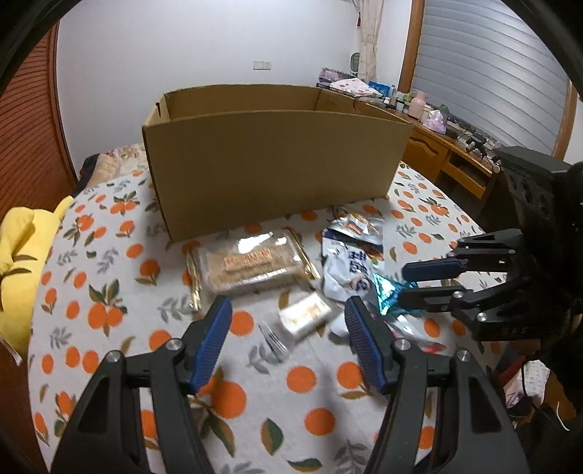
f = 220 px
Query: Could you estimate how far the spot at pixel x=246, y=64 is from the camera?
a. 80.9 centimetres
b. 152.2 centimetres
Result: b. 152.2 centimetres
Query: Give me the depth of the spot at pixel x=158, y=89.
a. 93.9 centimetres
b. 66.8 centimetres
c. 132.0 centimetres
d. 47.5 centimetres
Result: c. 132.0 centimetres
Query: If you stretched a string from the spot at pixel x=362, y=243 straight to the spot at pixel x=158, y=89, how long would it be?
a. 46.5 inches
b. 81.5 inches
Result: b. 81.5 inches
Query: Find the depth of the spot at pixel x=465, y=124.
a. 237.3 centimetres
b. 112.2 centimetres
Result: b. 112.2 centimetres
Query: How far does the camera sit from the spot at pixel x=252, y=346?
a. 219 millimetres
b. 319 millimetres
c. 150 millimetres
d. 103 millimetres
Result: c. 150 millimetres
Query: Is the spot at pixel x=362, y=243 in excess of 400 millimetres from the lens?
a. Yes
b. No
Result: b. No
